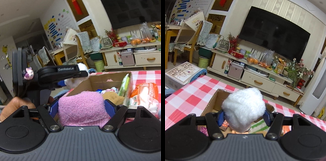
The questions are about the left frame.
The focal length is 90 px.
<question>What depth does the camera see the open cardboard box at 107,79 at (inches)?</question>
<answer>13.9 in</answer>
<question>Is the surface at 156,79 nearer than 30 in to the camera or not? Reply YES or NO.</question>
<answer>YES</answer>
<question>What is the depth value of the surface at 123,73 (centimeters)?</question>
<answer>29.4 cm</answer>
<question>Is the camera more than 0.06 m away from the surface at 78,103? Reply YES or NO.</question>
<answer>YES</answer>
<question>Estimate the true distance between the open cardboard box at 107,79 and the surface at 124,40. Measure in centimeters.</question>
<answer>122.0 cm</answer>
